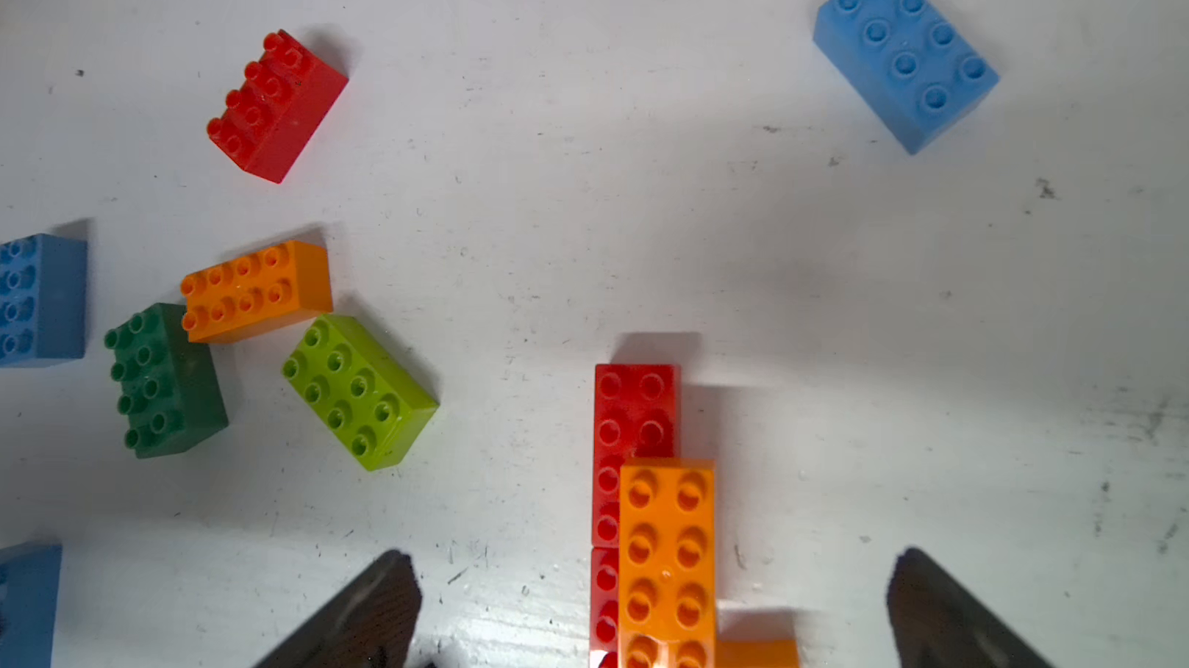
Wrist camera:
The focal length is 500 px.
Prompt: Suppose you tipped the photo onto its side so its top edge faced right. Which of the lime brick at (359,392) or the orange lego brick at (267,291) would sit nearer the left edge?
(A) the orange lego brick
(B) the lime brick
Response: (B)

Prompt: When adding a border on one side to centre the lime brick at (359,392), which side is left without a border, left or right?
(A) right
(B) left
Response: (A)

